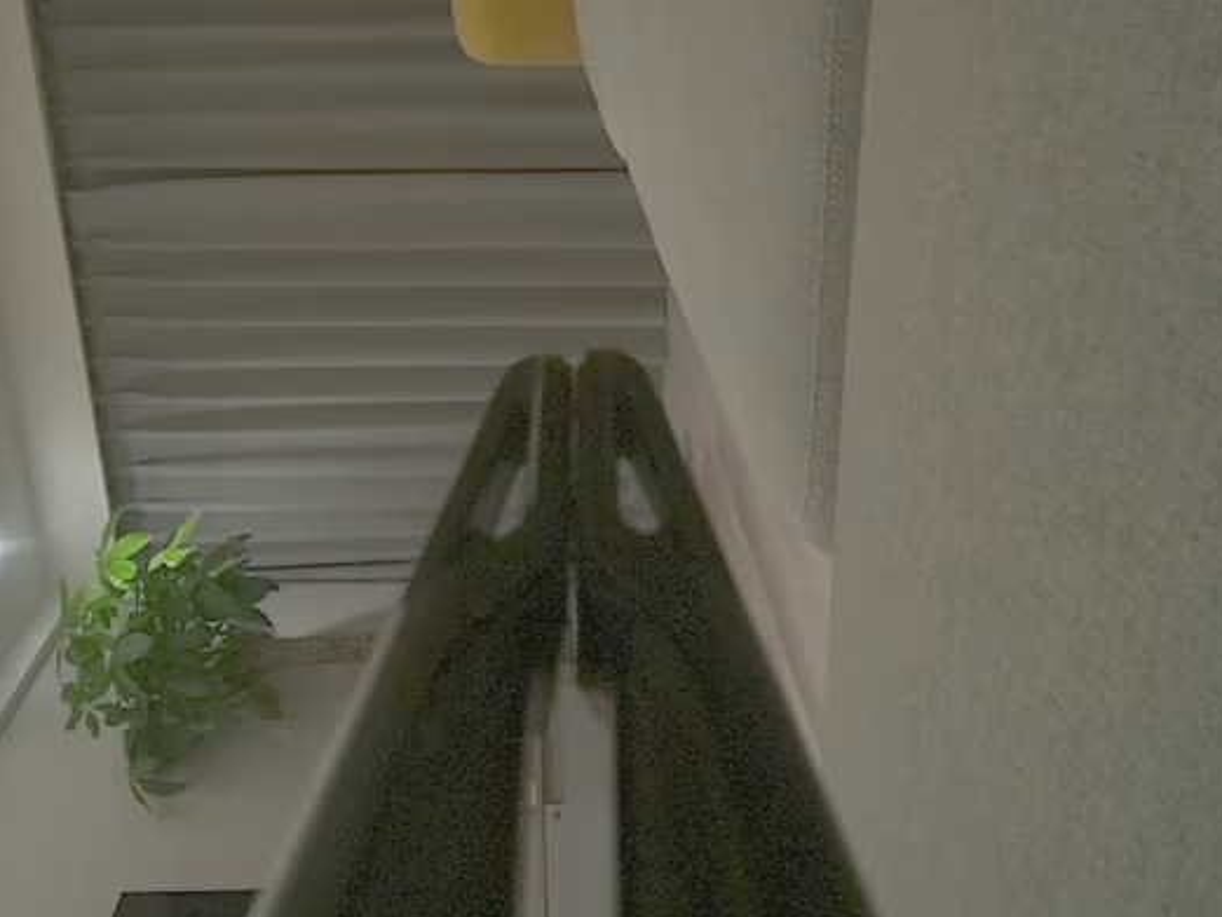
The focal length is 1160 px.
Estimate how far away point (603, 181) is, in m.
3.99
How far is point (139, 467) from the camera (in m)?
4.33
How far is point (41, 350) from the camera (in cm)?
410.8
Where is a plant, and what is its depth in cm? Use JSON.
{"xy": [158, 641], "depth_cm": 355.5}
